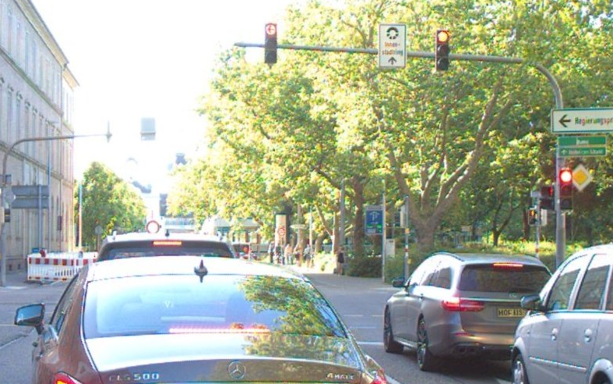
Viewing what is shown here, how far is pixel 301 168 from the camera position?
74507 mm

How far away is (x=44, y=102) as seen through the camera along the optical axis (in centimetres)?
7542

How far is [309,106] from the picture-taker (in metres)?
65.9

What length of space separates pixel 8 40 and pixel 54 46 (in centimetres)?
1811

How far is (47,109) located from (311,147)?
19055 mm

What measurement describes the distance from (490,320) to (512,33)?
32243 millimetres

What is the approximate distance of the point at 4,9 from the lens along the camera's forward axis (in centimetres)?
5910

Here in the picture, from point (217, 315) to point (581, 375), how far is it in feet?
17.8

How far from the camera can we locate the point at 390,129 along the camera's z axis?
55369mm

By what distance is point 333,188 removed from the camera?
72.8 m

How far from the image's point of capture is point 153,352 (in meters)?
5.57

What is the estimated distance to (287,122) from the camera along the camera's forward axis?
67.6 meters

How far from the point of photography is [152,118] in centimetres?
4778

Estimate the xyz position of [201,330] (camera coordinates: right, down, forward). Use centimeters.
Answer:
(-51, 64, 611)

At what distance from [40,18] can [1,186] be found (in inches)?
558

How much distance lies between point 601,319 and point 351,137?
43.5 metres

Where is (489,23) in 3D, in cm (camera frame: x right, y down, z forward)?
(716, -632, 5052)

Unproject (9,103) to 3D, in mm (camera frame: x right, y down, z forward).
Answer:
(-14687, -4170, 61544)
